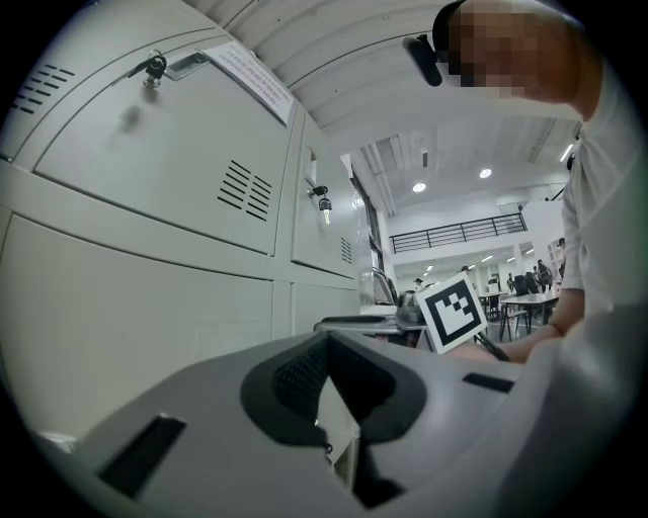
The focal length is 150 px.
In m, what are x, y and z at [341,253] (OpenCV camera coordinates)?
(0.039, -0.015, 0.366)

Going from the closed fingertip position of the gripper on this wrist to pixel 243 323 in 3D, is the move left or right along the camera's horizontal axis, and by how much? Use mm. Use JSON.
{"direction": "left", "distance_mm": 90}

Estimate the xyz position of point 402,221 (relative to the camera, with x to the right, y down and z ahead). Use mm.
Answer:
(3149, -1585, 5780)

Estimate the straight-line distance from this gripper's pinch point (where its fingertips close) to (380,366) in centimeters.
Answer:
5.4

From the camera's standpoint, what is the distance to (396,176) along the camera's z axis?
4330mm

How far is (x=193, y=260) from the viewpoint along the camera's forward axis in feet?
0.347

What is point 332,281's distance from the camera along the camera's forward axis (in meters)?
0.307

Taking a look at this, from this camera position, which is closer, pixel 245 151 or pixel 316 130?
pixel 245 151

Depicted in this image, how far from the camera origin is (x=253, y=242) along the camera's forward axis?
0.535 feet

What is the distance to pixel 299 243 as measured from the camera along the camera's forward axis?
0.229 metres

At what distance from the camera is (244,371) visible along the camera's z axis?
0.052 m

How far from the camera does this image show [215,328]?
0.111 metres

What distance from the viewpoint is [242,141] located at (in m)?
0.156

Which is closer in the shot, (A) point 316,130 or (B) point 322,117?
(A) point 316,130

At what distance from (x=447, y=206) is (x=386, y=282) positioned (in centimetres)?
553.5

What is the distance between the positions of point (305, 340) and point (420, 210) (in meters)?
6.909

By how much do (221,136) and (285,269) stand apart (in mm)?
188

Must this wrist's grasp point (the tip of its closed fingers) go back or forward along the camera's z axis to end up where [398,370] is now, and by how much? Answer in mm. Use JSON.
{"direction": "back", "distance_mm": 57}

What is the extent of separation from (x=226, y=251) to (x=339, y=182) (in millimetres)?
412

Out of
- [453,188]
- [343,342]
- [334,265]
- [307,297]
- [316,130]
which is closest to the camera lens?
[343,342]

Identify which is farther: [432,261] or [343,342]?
[432,261]

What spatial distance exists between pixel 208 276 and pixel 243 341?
7.2 centimetres

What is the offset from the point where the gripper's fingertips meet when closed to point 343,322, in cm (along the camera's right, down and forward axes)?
(1.8, 3.6, 9.7)

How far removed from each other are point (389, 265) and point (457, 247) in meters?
2.727

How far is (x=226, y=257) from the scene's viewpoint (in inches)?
5.22

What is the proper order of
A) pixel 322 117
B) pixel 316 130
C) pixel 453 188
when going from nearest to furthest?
pixel 316 130, pixel 322 117, pixel 453 188

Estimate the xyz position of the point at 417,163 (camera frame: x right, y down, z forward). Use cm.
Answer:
(276.9, -290.6, 374.2)
